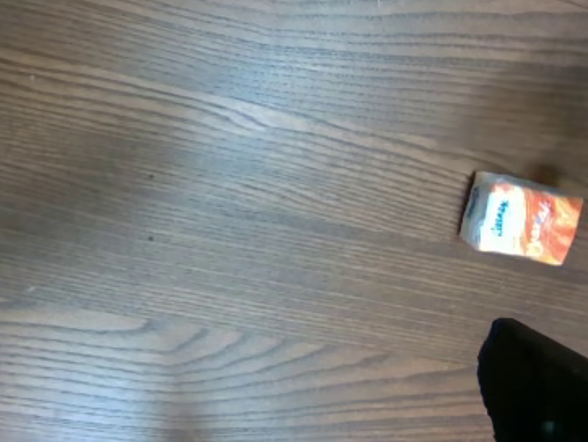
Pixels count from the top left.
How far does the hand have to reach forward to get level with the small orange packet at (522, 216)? 24.3 centimetres
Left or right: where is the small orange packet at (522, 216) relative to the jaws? right
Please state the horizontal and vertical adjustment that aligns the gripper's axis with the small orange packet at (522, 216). 20.6 centimetres to the right, 13.0 centimetres down
